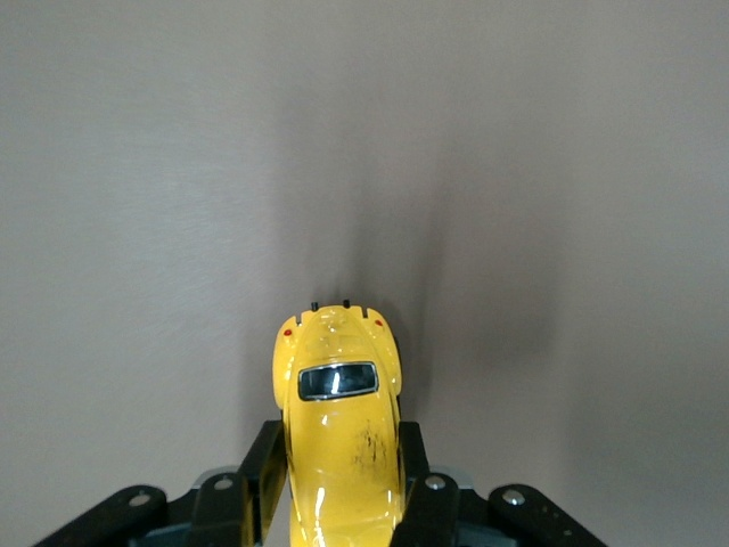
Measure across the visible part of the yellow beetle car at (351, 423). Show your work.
True size ≈ 3.7 cm
Edge pixels: (285, 426), (398, 422)
Size in the image = √((398 − 285)² + (426 − 422)²) = 113 px
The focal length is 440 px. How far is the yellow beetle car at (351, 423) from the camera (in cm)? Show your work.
Distance = focal length × true size ÷ size in the image = 440 × 3.7 ÷ 113 = 14.4 cm
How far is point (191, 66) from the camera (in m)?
0.18
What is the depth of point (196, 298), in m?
0.19
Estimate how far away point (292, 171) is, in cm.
19.2
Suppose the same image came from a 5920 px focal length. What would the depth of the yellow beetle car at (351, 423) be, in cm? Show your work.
Distance = focal length × true size ÷ size in the image = 5920 × 3.7 ÷ 113 = 193.8 cm
